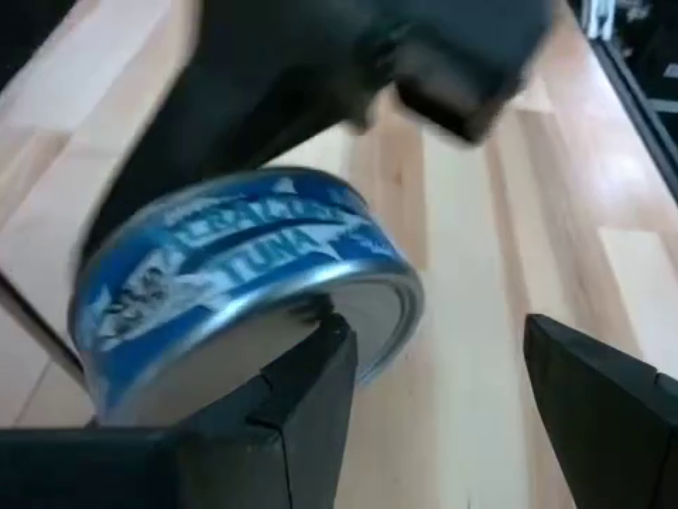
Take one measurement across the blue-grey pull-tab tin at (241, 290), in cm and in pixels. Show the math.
Real span ≈ 7.0 cm
Edge pixels: (71, 327), (400, 256)
Span in pixels = sqrt((400 - 71)^2 + (327 - 256)^2) = 337 px
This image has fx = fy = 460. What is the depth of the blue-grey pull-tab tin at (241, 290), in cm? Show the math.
Distance = focal length * real span / span in pixels = 460 * 7.0 / 337 = 9.6 cm
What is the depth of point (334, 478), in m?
0.085
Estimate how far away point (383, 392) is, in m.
0.161
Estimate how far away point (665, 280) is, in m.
0.211
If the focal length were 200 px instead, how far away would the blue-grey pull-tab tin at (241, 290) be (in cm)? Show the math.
Distance = focal length * real span / span in pixels = 200 * 7.0 / 337 = 4.2 cm
